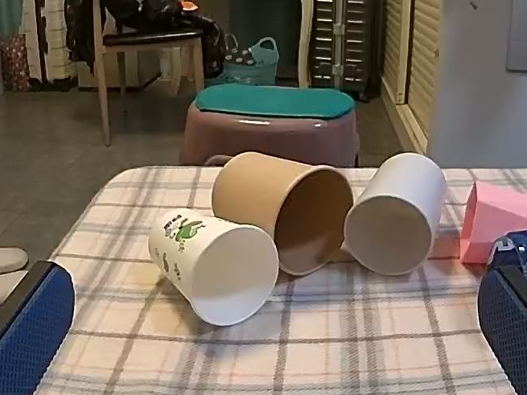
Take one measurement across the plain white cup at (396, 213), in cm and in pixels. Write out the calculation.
Actual size ≈ 6.5 cm
Edges: (356, 200), (438, 227)
Size in the image = √((438 − 356)² + (227 − 200)²) = 86 px
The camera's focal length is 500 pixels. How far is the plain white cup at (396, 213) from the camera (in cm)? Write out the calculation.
Depth = focal length × actual size / size in the image = 500 × 6.5 / 86 = 37.8 cm
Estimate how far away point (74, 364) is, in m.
0.272
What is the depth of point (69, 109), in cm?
241.6
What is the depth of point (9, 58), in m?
2.711
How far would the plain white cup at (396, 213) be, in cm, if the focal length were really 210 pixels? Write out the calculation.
Depth = focal length × actual size / size in the image = 210 × 6.5 / 86 = 15.9 cm
